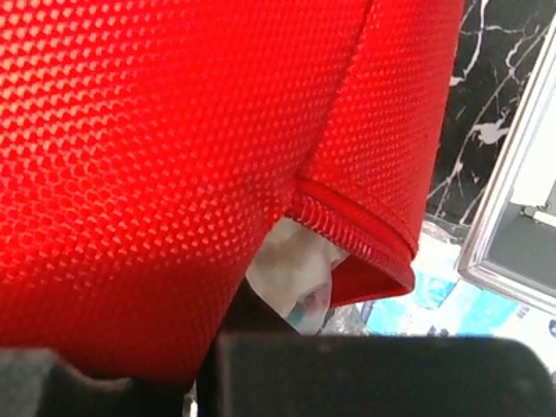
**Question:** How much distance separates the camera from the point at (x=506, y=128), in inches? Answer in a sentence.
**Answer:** The distance from the camera to the point at (x=506, y=128) is 9.8 inches.

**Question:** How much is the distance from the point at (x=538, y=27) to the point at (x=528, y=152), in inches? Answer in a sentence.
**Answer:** The Euclidean distance from the point at (x=538, y=27) to the point at (x=528, y=152) measures 4.9 inches.

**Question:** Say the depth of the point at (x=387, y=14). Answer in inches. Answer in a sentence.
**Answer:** Relative to the camera, the point at (x=387, y=14) sits at a depth of 3.6 inches.

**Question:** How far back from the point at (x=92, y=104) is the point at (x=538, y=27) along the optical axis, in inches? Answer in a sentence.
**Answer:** The distance from the camera to the point at (x=538, y=27) exceeds that to the point at (x=92, y=104) by 6.8 inches.

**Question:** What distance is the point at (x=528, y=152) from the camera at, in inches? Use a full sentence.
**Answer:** The distance between the camera and the point at (x=528, y=152) comes out to 5.6 inches.

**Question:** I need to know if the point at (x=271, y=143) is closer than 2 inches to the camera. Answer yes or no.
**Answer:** no

